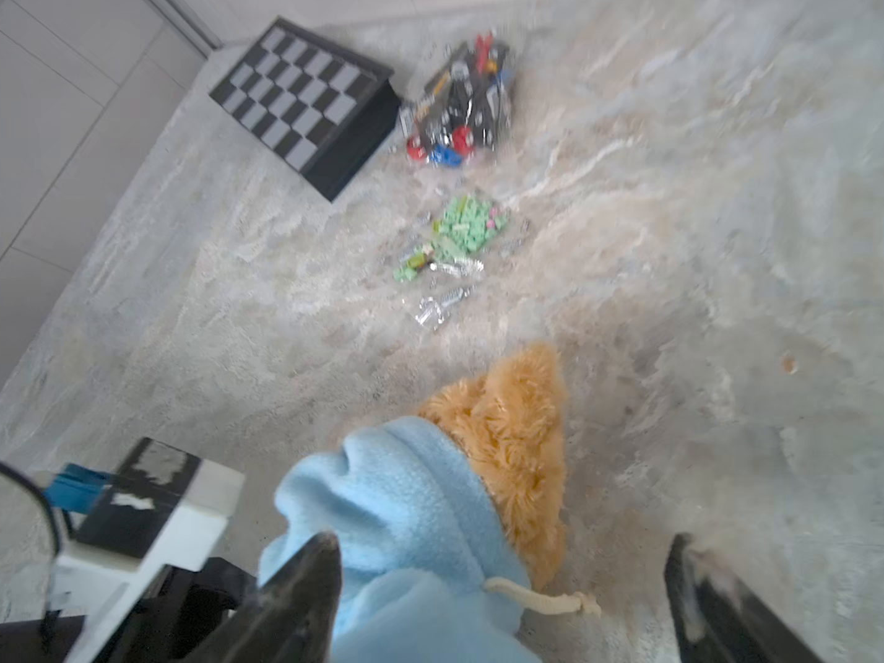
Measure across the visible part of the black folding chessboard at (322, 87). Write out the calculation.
True size ≈ 12.4 cm
Edge pixels: (270, 148), (353, 52)
Size in the image = √((353 − 270)² + (148 − 52)²) = 127 px
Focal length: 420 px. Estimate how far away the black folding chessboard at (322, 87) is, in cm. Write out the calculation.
Distance from the camera = focal length × true size ÷ size in the image = 420 × 12.4 ÷ 127 = 41.0 cm
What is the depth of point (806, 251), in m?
0.24
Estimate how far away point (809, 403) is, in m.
0.22
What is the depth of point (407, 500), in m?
0.15
